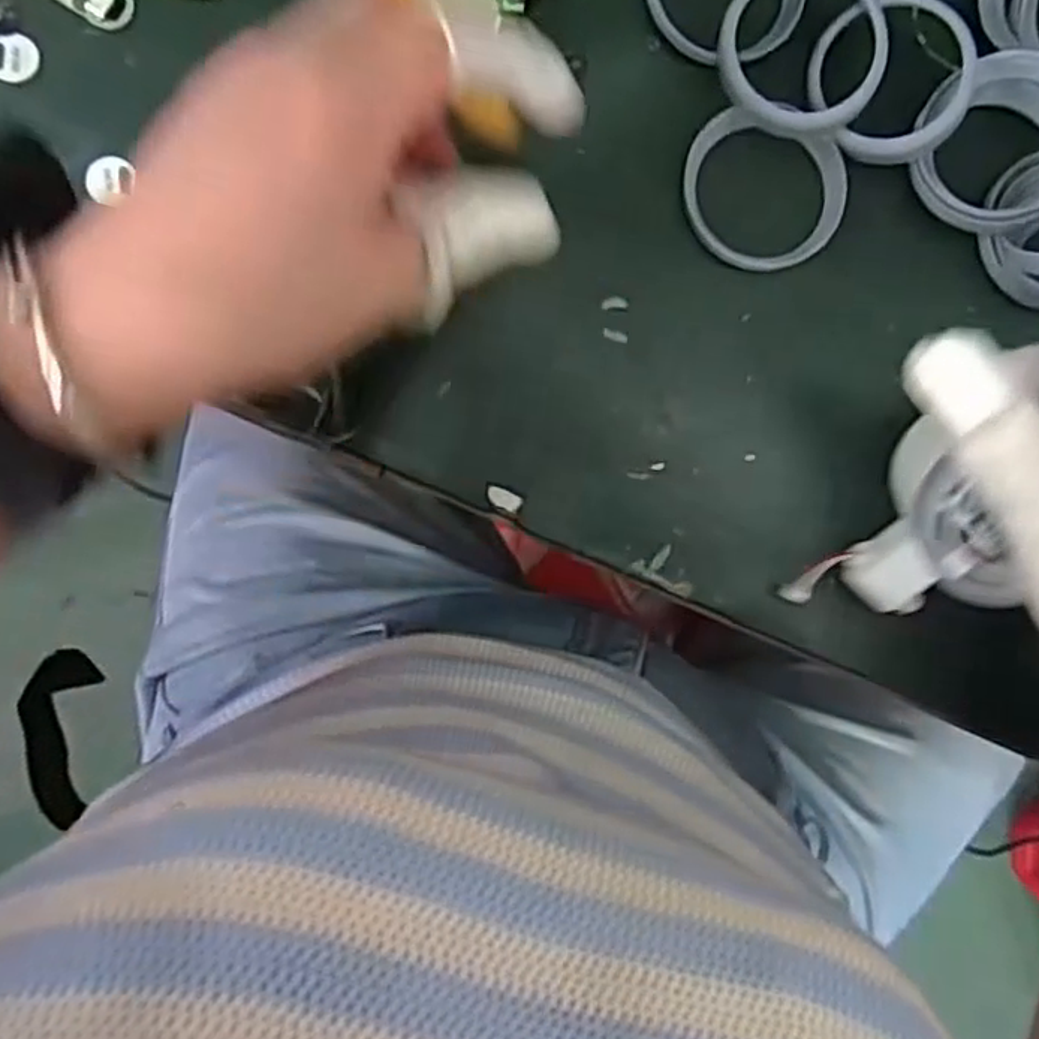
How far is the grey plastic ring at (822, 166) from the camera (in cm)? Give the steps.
Endpoints: (744, 110), (744, 272)
True size ≈ 5.9 cm
Size in pixels = 272 − 110 = 162 px
Focal length ≈ 910 px
Depth = focal length × true size ÷ size in pixels = 910 × 5.9 ÷ 162 = 33.1 cm
